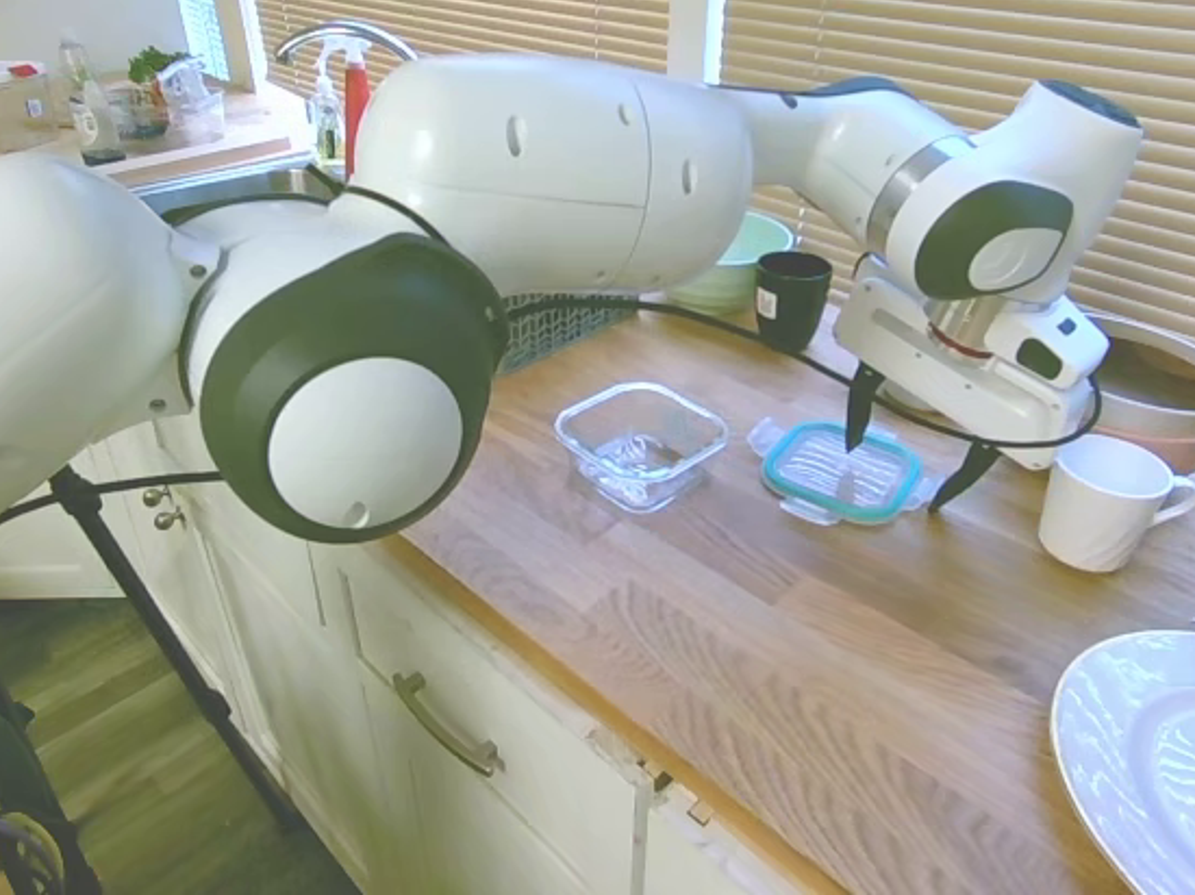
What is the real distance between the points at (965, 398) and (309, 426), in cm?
52.3
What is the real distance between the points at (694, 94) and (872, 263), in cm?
34.9
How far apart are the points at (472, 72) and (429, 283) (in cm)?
9.0
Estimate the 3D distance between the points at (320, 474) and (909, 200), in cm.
37.9
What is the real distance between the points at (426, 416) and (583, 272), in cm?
11.1
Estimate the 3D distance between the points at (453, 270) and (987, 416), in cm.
47.7
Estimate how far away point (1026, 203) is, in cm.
48.4
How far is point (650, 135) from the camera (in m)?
0.358
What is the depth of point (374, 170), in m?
0.338
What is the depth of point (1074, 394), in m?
0.582
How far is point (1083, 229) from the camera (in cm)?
53.6
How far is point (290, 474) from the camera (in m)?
0.286
